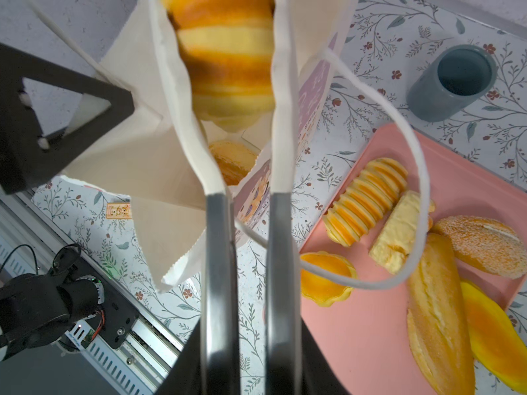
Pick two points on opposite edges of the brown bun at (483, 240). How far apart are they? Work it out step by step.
Actual size ≈ 6.4 cm
Opposite edges: (473, 266), (493, 219)
Apparent size = √((493 − 473)² + (266 − 219)²) = 51 px
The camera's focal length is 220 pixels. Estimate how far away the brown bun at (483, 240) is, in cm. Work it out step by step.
Distance = focal length × actual size / apparent size = 220 × 6.4 / 51 = 27.6 cm
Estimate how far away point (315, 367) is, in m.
0.062
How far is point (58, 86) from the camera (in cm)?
12.0
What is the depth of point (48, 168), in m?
0.119
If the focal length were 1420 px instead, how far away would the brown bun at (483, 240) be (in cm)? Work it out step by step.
Distance = focal length × actual size / apparent size = 1420 × 6.4 / 51 = 178.2 cm
